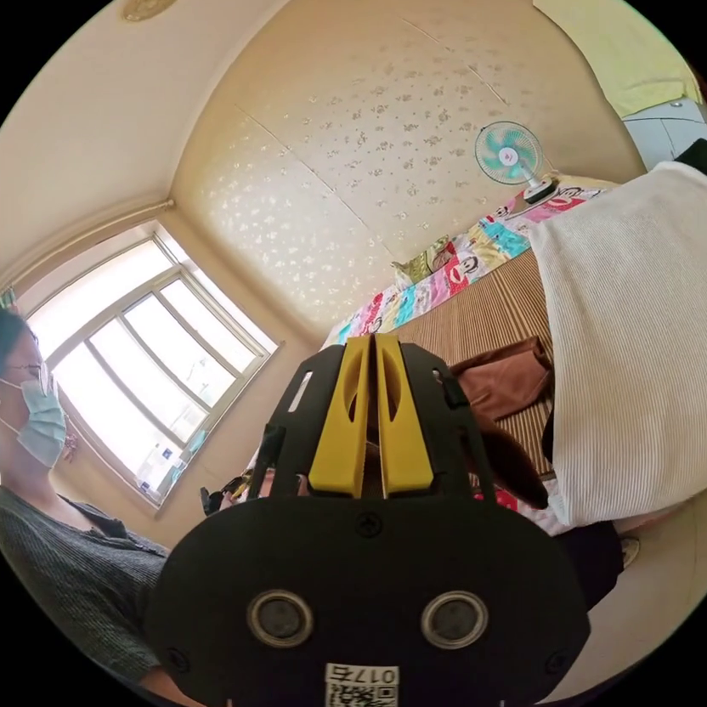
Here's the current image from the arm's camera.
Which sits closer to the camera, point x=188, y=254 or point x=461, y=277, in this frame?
point x=461, y=277
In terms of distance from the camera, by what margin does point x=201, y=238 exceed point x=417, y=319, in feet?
3.3
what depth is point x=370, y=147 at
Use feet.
4.1
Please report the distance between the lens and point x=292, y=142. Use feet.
4.4
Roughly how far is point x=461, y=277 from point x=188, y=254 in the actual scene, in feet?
8.2
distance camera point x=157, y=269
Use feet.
6.3
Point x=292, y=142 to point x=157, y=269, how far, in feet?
6.1
